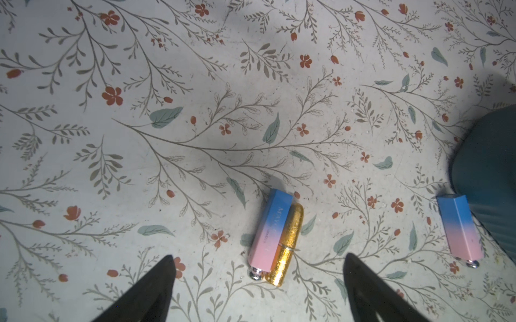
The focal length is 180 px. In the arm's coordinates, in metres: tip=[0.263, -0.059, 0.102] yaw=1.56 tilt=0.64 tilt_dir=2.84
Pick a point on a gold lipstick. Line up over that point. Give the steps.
Gold lipstick: pixel (275, 277)
Where the gripper would land: (239, 227)
Gap right in the picture ≈ 0.032 m
Gap up in the picture ≈ -0.041 m
Picture right, in the arm's axes = (cos(yaw), sin(yaw)) = (cos(1.56), sin(1.56)) = (0.011, 1.000)
Picture up, in the arm's axes = (-sin(yaw), cos(yaw)) = (-1.000, 0.011)
Move = gap right * picture right + gap up * picture up = 0.032 * (0.011, 1.000) + (-0.041) * (-1.000, 0.011) = (0.041, 0.032) m
Target = tip + move = (0.263, -0.059) + (0.041, 0.032) = (0.304, -0.027) m
Length of the move = sqrt(0.041^2 + 0.032^2) = 0.052 m
Lined up already (within 0.02 m)? 0.052 >= 0.02, so no
